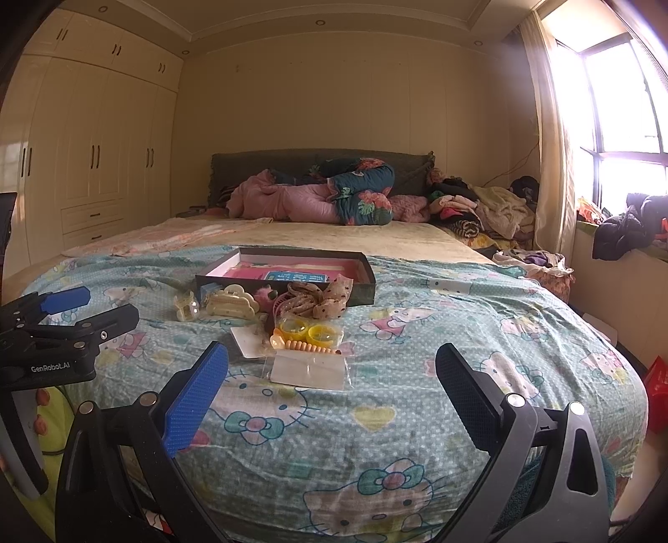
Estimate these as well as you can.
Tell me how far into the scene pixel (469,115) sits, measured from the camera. 2.00 m.
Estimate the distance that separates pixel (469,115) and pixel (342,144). 1.40 m.
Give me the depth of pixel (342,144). 2.26 m.
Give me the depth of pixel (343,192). 1.45 m.
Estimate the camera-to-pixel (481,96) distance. 1.91 m.
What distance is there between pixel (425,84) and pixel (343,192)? 1.80 m.
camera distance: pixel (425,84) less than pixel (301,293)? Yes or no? No.
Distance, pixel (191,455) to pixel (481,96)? 3.21 m.
